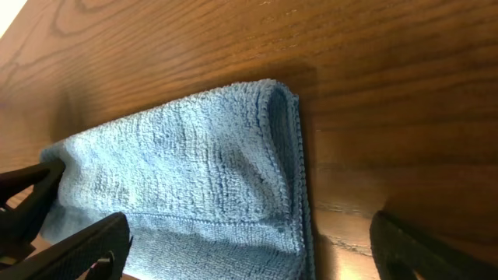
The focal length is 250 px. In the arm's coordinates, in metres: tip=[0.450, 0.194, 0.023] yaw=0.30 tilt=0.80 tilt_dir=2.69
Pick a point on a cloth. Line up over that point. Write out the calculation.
Cloth: at (191, 164)
Going straight down, the gripper lands at: (277, 220)
Error right in the picture ≈ -0.049 m
Error up in the picture ≈ 0.025 m
Picture right, in the arm's axes = (cos(yaw), sin(yaw)) = (cos(0.30), sin(0.30)) = (0.955, 0.296)
Picture up, in the arm's axes = (-sin(yaw), cos(yaw)) = (-0.296, 0.955)
Move = error right * picture right + error up * picture up = -0.049 * (0.955, 0.296) + 0.025 * (-0.296, 0.955) = (-0.054, 0.009) m
New position = tip + move = (0.450, 0.194) + (-0.054, 0.009) = (0.396, 0.203) m
Length of the move = sqrt((-0.054)^2 + 0.009^2) = 0.055 m
Lined up before moving (within 0.02 m)? 0.055 >= 0.02, so no
